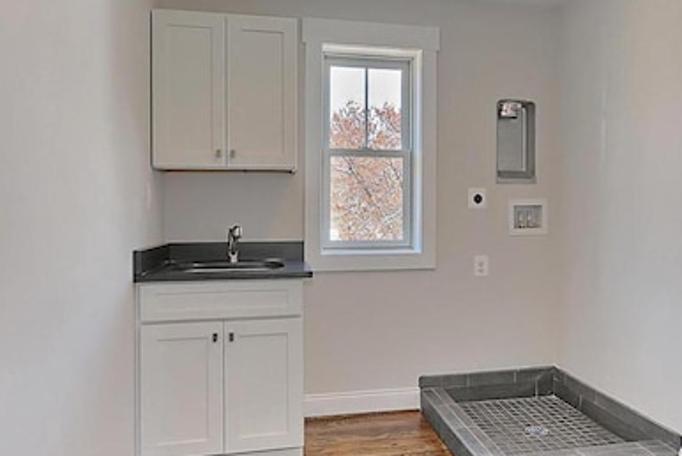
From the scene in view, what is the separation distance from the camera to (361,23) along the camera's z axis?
3.34 meters

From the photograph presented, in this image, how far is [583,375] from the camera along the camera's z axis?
3.21 metres

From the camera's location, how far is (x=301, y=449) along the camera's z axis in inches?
107

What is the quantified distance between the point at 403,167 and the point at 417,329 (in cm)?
101

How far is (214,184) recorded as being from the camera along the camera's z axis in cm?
327

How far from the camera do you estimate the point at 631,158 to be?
276 cm

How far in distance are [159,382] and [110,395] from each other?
0.42 meters

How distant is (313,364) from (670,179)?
2.15 metres

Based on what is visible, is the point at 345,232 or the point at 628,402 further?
the point at 345,232

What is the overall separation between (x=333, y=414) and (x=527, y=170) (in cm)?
195

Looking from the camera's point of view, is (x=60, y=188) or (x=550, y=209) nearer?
(x=60, y=188)

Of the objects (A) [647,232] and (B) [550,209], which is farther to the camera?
(B) [550,209]

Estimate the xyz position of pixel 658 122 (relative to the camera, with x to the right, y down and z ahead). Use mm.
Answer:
(1518, -503, 2563)

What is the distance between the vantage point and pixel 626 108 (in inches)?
111

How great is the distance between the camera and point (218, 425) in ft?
8.72

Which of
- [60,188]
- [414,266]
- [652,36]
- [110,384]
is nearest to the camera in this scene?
[60,188]

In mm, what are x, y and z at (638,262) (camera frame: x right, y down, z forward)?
(1505, 174, 2700)

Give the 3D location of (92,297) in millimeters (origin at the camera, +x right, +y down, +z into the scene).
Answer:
(-833, 239, 1999)

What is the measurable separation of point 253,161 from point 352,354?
127 cm

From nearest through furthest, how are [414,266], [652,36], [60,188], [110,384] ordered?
[60,188], [110,384], [652,36], [414,266]

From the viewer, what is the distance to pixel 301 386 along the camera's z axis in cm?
273

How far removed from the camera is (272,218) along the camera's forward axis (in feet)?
10.9

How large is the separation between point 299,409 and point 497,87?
2266 millimetres
